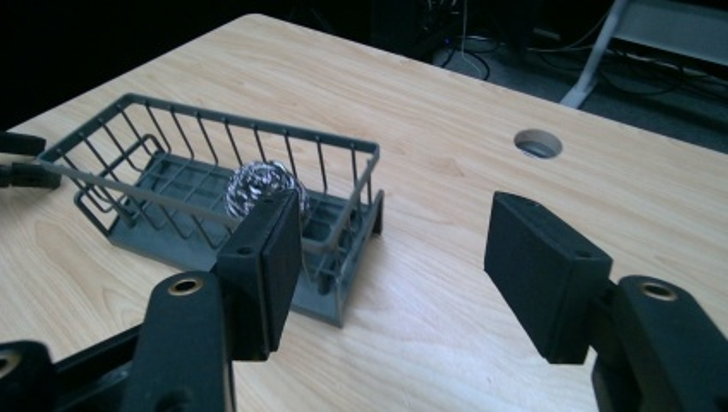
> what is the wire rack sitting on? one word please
table
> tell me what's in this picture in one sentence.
a black two-fingered gripper is open over a light wooden table, with a grey wire basket holding a shiny metal scouring pad on the left and a round hole in the tabletop on the right.
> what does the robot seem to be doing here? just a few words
handling a scrubber and a basket
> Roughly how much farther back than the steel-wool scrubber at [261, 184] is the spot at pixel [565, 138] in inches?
Around 6.6 inches
